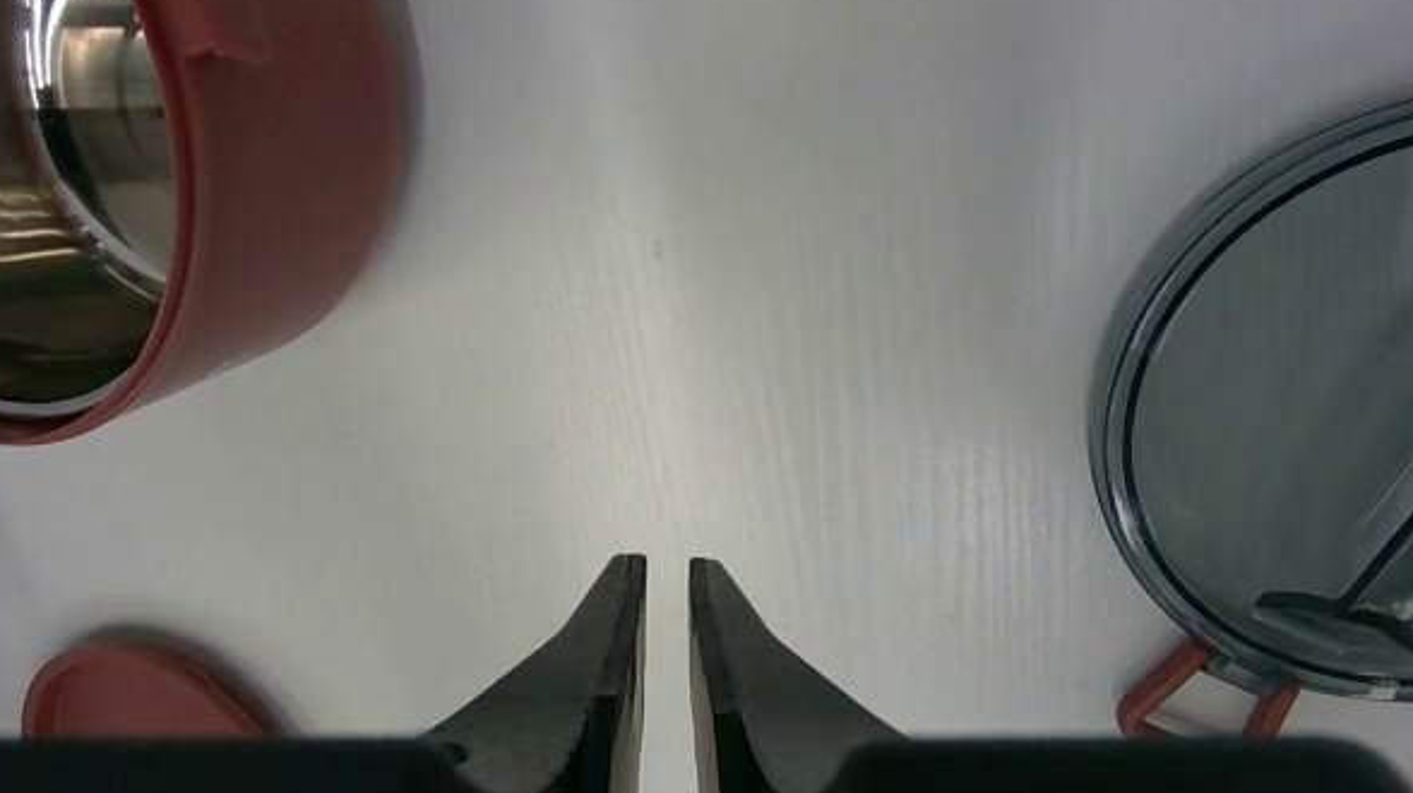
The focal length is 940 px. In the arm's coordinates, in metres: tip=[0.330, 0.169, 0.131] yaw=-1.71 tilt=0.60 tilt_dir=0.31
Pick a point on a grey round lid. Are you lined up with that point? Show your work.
Grey round lid: pixel (1267, 395)
Going straight down, the gripper lands at: (794, 387)
Error right in the picture ≈ 0.113 m
Error up in the picture ≈ 0.009 m
Picture right, in the arm's axes = (cos(yaw), sin(yaw)) = (cos(-1.71), sin(-1.71)) = (-0.139, -0.990)
Picture up, in the arm's axes = (-sin(yaw), cos(yaw)) = (0.990, -0.139)
Move = error right · picture right + error up · picture up = 0.113 · (-0.139, -0.990) + 0.009 · (0.990, -0.139) = (-0.007, -0.113) m
New position = tip + move = (0.330, 0.169) + (-0.007, -0.113) = (0.323, 0.056) m
Length of the move = √((-0.007)² + (-0.113)²) = 0.113 m
Lined up (within 0.02 m)? 0.113 ≥ 0.02, so no
